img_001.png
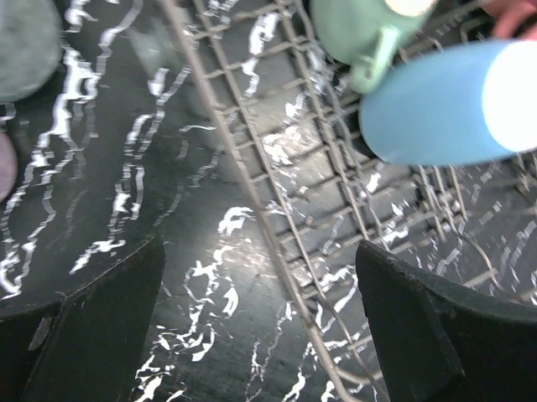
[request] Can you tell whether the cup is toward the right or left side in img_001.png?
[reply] right
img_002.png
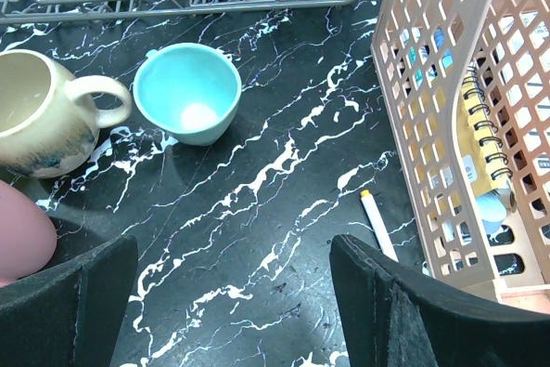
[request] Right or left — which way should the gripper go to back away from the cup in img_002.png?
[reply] right
